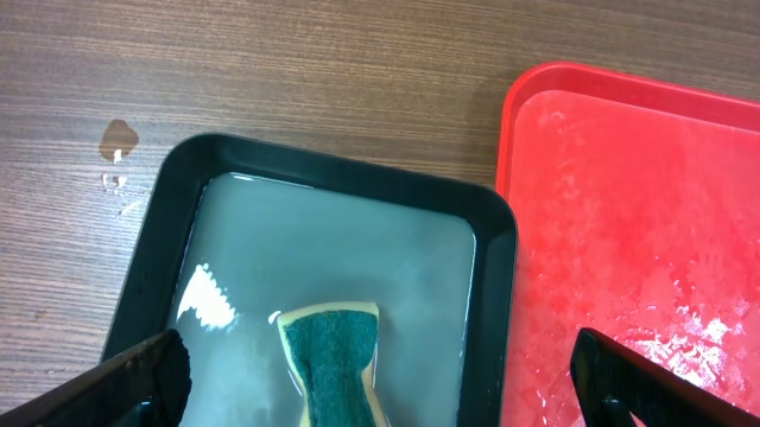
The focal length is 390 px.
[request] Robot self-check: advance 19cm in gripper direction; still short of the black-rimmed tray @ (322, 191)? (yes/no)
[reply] No
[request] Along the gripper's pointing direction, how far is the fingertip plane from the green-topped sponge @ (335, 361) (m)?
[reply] 0.069m
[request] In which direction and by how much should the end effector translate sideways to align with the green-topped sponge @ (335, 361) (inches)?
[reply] 0.9in to the left
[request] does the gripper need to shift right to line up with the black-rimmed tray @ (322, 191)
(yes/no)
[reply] No
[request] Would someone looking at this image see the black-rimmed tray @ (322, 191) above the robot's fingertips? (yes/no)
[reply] Yes
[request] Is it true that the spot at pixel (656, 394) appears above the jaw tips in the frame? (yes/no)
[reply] No
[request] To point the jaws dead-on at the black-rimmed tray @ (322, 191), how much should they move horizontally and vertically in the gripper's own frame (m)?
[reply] 0.036m to the left, then 0.021m down
